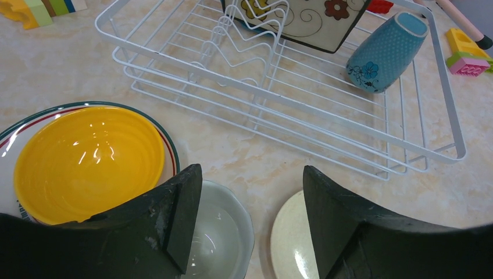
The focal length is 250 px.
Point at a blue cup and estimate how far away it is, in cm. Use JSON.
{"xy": [381, 59], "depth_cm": 37.1}
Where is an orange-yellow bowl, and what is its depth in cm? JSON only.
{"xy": [89, 164], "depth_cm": 25.0}
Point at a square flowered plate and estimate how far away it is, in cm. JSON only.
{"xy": [322, 20], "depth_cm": 38.7}
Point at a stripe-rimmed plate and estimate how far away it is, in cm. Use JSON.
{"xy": [15, 136], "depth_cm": 25.5}
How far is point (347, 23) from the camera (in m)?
0.38
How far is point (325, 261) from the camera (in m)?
0.10
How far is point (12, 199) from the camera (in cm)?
25.0
